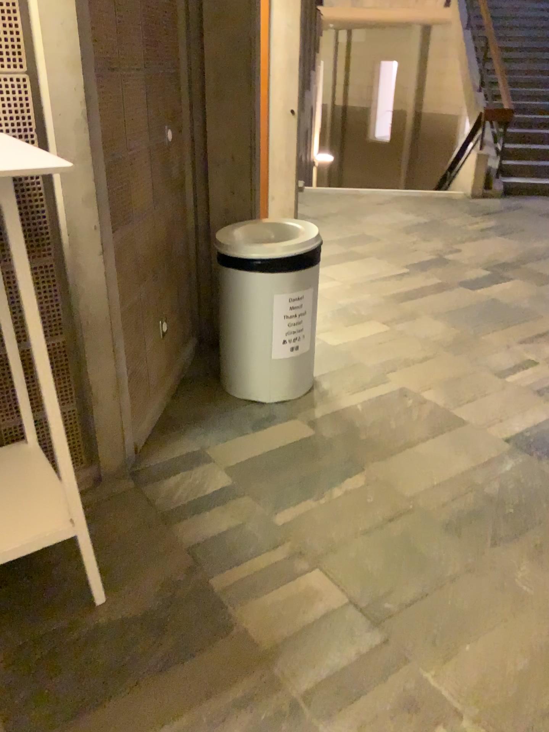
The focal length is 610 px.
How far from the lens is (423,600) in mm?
1725

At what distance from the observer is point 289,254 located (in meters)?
2.44

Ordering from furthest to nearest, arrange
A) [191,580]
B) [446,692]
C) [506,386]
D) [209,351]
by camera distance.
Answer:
[209,351] > [506,386] > [191,580] > [446,692]

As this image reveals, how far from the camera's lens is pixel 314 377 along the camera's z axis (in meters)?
2.94

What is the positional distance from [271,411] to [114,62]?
146 cm

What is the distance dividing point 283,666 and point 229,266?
151 cm

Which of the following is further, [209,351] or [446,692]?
[209,351]

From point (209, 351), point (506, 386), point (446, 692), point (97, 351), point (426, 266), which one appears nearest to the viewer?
point (446, 692)

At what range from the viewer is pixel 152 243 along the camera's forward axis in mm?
2415

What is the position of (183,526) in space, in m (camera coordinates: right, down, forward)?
(-0.30, 0.52, 1.98)

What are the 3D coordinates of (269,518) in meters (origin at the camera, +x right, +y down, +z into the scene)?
(-0.02, 0.50, 2.03)

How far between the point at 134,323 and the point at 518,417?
167 cm

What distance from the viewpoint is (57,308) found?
1877 millimetres

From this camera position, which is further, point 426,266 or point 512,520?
point 426,266

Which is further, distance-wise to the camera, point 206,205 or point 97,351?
point 206,205

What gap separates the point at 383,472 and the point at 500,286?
7.97ft

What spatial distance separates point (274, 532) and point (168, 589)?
391 millimetres

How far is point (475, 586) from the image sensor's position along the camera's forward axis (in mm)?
1777

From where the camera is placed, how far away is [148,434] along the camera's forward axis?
8.11 ft

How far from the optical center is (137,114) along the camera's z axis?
2.16 meters

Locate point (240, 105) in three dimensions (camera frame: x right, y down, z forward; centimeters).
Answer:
(-15, -114, 266)

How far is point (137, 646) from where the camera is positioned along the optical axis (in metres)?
1.57

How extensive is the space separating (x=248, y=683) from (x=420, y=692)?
16.2 inches
